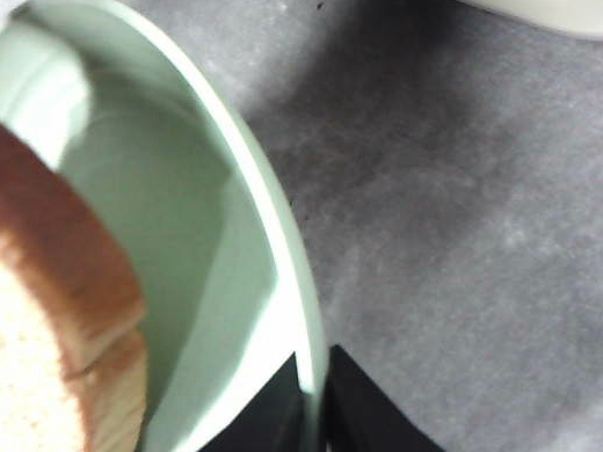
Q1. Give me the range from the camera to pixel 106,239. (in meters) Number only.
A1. 0.119

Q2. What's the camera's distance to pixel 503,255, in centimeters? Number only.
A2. 19.6

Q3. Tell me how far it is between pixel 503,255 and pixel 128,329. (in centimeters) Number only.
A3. 13.9

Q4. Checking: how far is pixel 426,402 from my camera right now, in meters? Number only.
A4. 0.201

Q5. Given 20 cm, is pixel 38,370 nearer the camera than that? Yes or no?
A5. Yes

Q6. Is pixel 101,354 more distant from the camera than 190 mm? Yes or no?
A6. No

